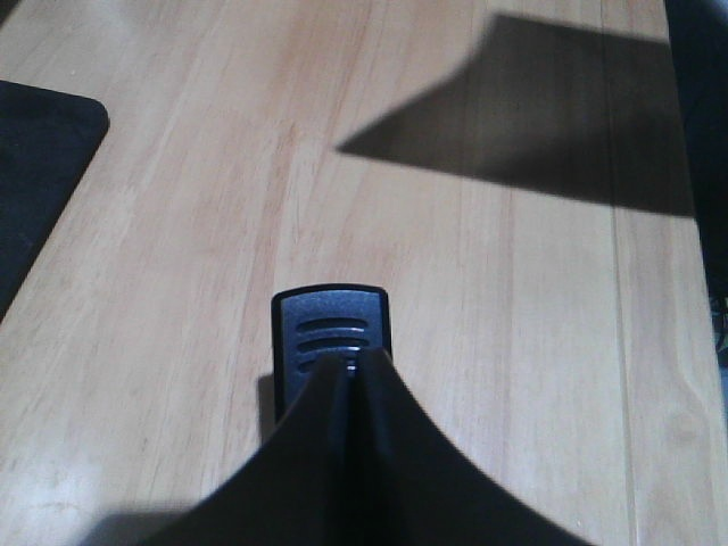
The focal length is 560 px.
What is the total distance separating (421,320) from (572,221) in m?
0.096

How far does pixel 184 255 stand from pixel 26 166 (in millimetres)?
97

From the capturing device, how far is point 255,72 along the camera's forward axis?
0.335 metres

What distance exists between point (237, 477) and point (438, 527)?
26 millimetres

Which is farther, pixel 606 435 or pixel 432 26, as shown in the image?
pixel 432 26

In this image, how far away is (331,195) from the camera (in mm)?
286

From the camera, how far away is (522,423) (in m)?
0.228

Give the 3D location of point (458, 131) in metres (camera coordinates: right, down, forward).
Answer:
(0.061, -0.067, 0.309)

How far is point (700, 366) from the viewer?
241mm

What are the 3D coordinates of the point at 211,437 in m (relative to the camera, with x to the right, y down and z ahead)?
(-0.056, 0.075, 0.227)

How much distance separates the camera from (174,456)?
0.732ft

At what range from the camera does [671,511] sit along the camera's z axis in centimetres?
21.3

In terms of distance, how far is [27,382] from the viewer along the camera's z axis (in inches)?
9.29

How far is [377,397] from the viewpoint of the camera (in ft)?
0.306

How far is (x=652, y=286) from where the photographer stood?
10.25 inches

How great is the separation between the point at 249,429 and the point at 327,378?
0.467 ft

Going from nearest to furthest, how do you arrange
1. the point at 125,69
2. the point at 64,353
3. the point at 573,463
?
the point at 573,463
the point at 64,353
the point at 125,69

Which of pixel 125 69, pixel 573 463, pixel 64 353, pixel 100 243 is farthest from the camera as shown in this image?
pixel 125 69

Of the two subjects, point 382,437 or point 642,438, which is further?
point 642,438

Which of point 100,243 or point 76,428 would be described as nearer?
point 76,428

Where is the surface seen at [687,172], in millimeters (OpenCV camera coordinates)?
(178, -42, 295)

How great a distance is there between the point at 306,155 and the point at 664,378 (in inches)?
7.83
